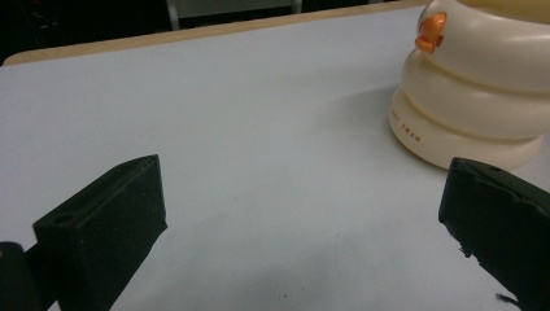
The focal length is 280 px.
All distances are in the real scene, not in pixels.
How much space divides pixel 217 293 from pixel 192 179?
0.080 metres

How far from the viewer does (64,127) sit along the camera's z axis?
232mm

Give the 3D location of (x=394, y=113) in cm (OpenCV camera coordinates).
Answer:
(9.3, -3.3, 21.8)

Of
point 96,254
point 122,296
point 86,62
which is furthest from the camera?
point 86,62

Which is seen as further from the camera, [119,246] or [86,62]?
[86,62]

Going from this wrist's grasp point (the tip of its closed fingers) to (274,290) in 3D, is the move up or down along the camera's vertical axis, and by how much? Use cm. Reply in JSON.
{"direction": "down", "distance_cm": 6.0}

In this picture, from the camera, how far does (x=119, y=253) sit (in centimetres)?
6.7

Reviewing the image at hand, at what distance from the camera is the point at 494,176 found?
6.9 cm

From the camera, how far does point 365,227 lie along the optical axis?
0.167 metres

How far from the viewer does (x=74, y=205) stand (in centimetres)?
6.1

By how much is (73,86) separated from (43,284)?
0.290m

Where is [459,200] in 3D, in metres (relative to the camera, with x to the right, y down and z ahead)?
(0.050, 0.012, 0.075)

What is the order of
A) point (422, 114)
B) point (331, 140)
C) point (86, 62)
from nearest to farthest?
point (422, 114) < point (331, 140) < point (86, 62)

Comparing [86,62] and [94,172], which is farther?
[86,62]

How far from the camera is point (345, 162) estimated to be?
20.7 centimetres

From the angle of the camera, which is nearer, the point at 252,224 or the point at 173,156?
the point at 252,224

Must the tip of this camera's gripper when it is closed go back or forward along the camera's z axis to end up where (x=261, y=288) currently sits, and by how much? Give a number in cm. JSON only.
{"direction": "forward", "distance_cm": 2.7}

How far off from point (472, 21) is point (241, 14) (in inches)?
72.02

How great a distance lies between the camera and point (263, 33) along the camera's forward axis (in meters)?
0.390

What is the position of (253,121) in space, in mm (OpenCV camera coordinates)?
(-19, -30, 242)

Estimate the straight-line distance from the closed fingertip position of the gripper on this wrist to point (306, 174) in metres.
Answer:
0.085

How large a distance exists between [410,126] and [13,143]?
0.300m

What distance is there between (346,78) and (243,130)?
0.451 ft

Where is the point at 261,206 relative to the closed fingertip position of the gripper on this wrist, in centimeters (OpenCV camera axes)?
(-1.8, 2.4, 6.4)

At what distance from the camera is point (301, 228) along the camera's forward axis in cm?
16.6

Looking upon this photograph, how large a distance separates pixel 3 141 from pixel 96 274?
0.781 ft

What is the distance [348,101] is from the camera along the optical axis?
0.873ft
